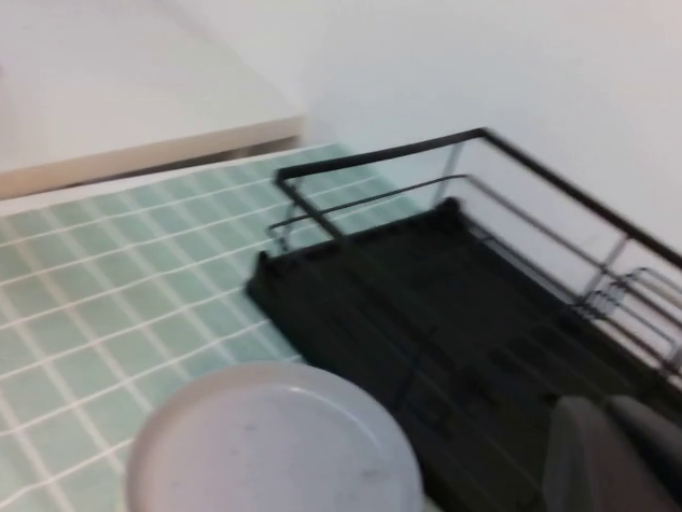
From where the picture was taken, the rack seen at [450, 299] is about 0.644 m away.
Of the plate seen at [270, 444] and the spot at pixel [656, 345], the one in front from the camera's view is the plate seen at [270, 444].
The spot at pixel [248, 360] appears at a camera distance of 0.517 m.
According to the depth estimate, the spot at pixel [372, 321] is 0.575 m from the camera.
